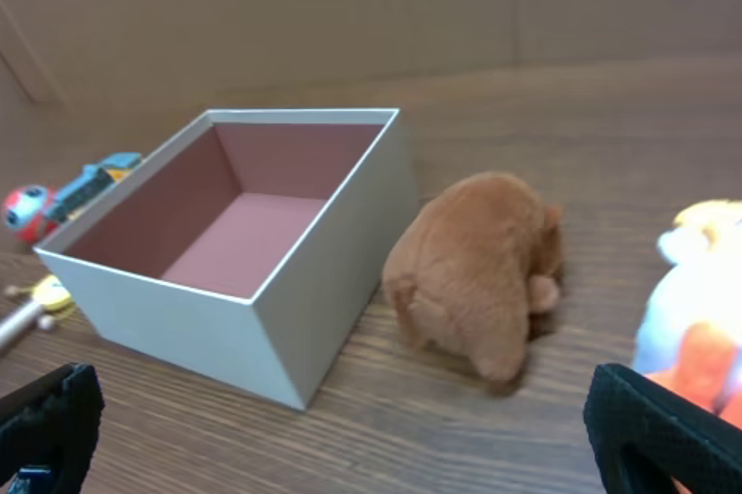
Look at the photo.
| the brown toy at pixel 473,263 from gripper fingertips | 17.5 cm |
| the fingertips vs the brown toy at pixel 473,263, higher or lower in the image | lower |
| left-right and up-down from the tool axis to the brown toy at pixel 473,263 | right by 6.7 cm; down by 6.1 cm |
